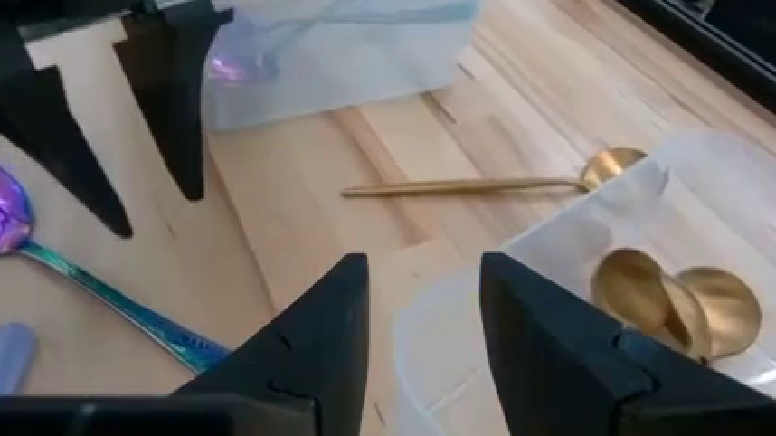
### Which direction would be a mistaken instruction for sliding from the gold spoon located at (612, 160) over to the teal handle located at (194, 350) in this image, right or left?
Right.

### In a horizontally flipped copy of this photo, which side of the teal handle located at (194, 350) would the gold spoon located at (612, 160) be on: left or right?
Left.

